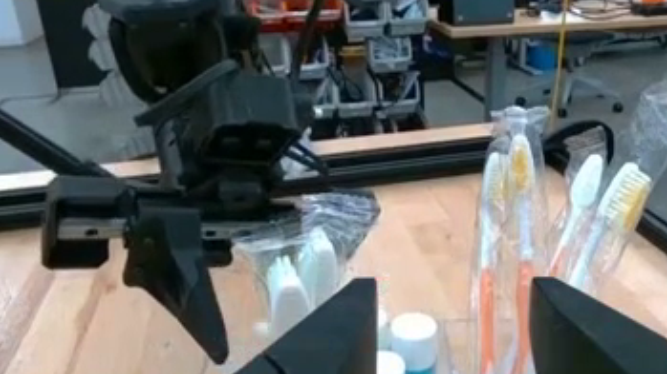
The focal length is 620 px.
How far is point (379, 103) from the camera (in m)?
2.44
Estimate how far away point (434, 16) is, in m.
2.44
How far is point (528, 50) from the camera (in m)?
3.90
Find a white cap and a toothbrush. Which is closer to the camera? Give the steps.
White cap: at (413, 327), depth ≈ 30.7 cm
Toothbrush: at (494, 170), depth ≈ 34.2 cm
Compare the depths: 30.7 < 34.2
Answer: white cap
